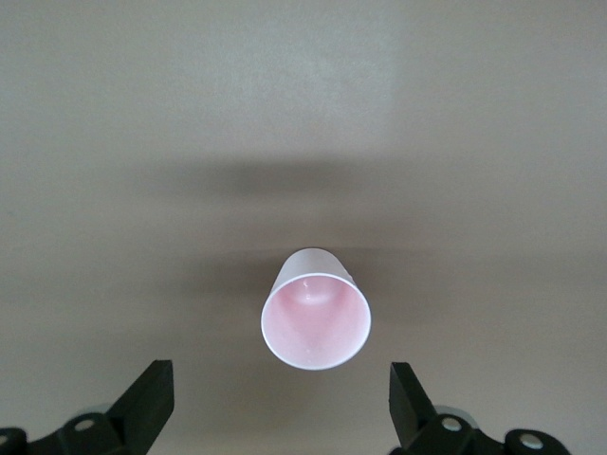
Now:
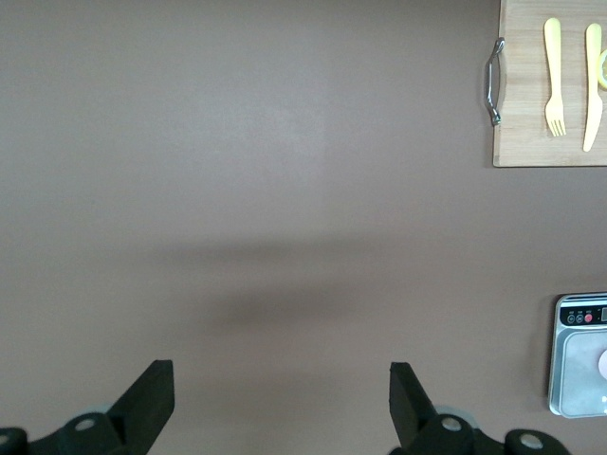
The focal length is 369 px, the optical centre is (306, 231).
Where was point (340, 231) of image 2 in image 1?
[407, 266]
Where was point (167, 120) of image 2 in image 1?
[118, 78]
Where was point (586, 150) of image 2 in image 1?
out of view
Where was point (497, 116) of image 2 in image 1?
out of view
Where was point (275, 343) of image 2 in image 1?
[298, 418]
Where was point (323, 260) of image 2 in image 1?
[377, 307]
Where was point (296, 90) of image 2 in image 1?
[347, 22]
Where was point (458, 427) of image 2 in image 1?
on the gripper
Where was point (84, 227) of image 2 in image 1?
[1, 253]
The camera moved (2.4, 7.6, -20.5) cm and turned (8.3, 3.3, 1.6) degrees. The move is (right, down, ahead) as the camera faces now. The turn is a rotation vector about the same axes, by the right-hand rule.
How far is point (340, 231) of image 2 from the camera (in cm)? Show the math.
Match in image 1: (407, 266)
Lens distortion: small
Without the rotation = (407, 266) rotated by (-8.3, -3.3, -1.6) degrees = (388, 318)
Disparity in y = 318 - 231 = 87 px
Pixels from centre = 318 - 231 = 87 px
Depth = (focal length × move down - pixels from centre × move ahead) / disparity = (369 × 7.6 - 87 × (-20.5)) / 87 = (2804.4 - (-1783.5)) / 87 = 4587.9 / 87 = 52.7 cm
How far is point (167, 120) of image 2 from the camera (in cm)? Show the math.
Match in image 1: (118, 78)
Lens distortion: small
Without the rotation = (118, 78) rotated by (-8.3, -3.3, -1.6) degrees = (97, 139)
Disparity in x = 97 - 167 = -70 px
Pixels from centre = 97 - 306 = -209 px
Depth = (focal length × move right - pixels from centre × move ahead) / disparity = (369 × 2.4 - (-209) × (-20.5)) / (-70) = (885.6 - 4284.5) / (-70) = -3398.9 / (-70) = 48.6 cm
